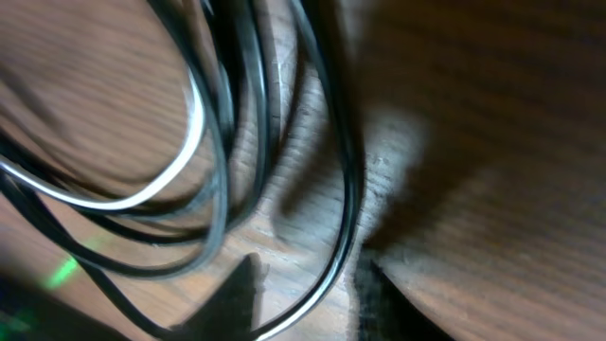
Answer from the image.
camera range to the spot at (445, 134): 6.4 cm.
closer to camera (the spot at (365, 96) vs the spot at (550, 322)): The spot at (365, 96).
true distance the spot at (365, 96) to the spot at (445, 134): 1.8 cm.
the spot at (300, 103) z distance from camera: 7.2 cm.
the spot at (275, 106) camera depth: 7.4 cm.
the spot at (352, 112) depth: 6.9 cm.
